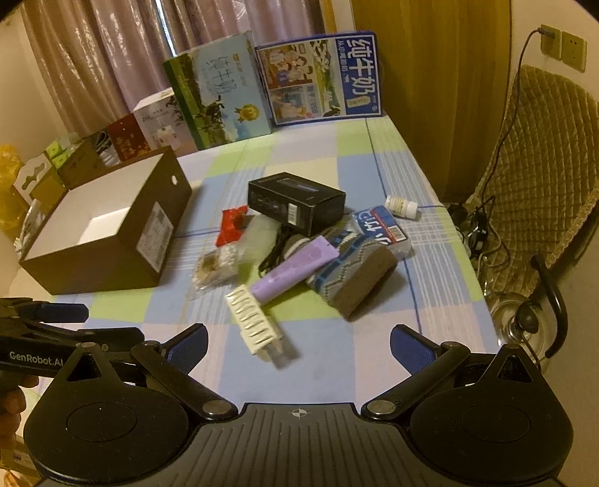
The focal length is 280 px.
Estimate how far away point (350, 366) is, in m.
0.274
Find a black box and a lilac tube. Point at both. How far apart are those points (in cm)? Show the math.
Black box: at (306, 205), depth ≈ 34.9 cm
Lilac tube: at (319, 252), depth ≈ 33.7 cm
Gap across the image ≈ 6.1 cm
Depth gap = 34.9 - 33.7 = 1.2 cm
Straight-line distance = √(gap across the image² + depth gap²) = √(6.1² + 1.2²) = 6.2 cm
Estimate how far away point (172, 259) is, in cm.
43.1
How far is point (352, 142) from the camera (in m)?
0.564
